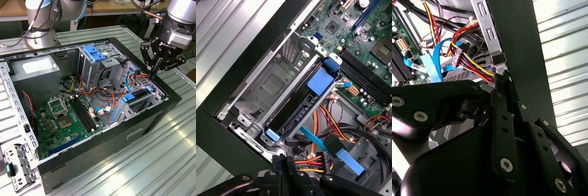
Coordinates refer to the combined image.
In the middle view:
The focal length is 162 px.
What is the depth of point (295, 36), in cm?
19.5
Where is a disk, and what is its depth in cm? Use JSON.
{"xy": [296, 108], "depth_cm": 19.1}
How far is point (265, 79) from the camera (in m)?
0.341
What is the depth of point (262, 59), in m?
0.176
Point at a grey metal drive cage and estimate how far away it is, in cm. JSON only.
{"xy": [270, 87], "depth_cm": 34.2}
